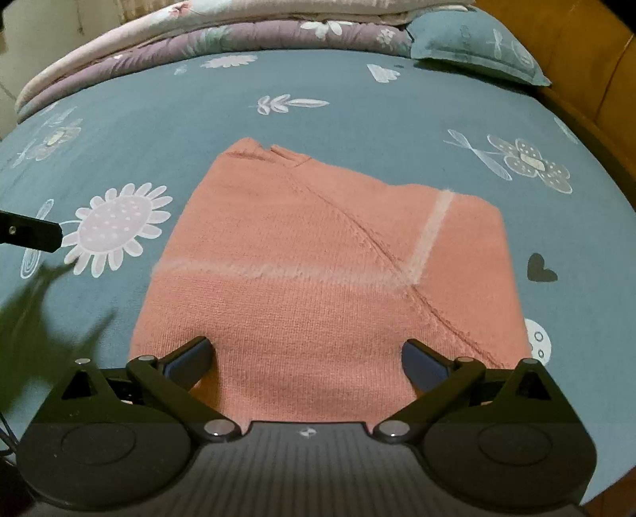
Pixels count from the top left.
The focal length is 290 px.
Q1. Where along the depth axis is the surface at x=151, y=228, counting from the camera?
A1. Roughly 25.2 centimeters from the viewpoint.

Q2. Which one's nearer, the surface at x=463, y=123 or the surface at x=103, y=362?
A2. I'd say the surface at x=103, y=362.

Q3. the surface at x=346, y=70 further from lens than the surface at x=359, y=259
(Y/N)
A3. Y

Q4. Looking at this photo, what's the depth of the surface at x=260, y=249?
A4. It's roughly 17.4 centimeters from the lens.

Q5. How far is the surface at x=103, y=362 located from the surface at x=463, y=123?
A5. They're about 55.0 centimeters apart.

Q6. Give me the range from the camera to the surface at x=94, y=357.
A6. Roughly 17.7 centimeters.

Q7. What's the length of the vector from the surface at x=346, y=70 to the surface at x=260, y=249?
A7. I'd say 54.8 centimeters.

